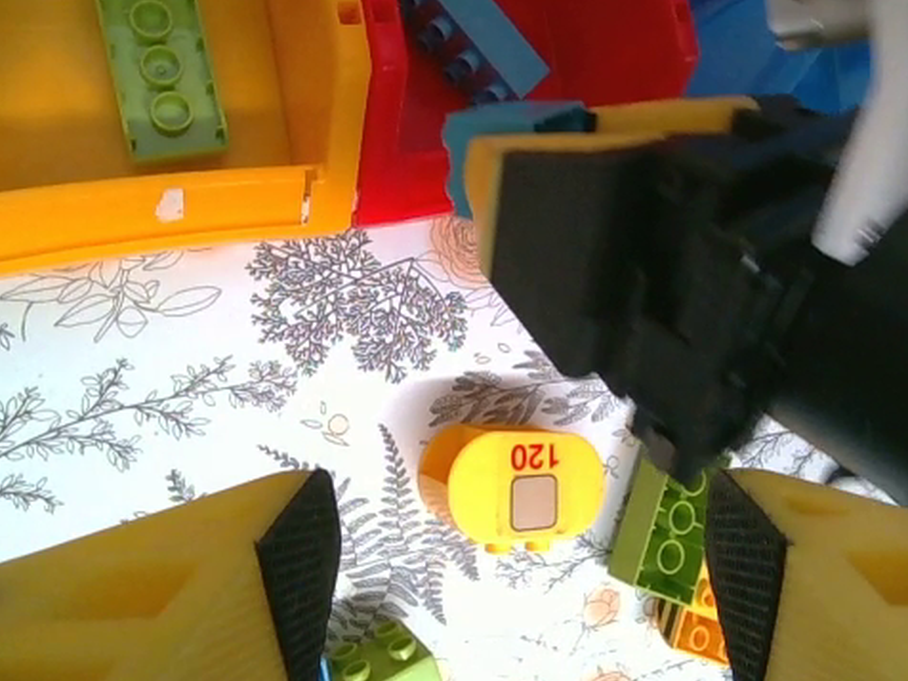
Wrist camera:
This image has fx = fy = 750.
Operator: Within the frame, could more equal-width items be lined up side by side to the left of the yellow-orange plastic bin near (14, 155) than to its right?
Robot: no
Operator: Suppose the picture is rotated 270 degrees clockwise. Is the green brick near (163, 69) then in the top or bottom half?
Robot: bottom
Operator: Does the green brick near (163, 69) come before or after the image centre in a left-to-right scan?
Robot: before
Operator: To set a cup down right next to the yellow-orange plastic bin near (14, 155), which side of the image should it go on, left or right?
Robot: left
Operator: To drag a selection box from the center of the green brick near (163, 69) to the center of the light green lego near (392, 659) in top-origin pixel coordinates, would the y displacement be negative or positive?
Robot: positive
